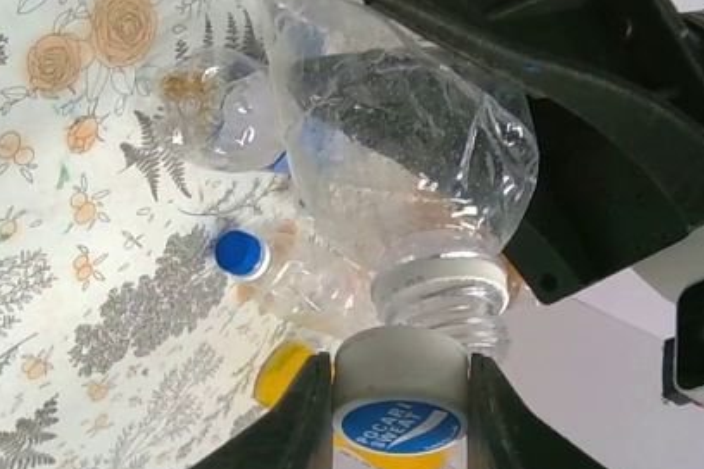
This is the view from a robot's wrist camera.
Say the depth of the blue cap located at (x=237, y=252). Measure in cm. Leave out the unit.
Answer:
45.7
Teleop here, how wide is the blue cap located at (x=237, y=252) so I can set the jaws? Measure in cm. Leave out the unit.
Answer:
3.2
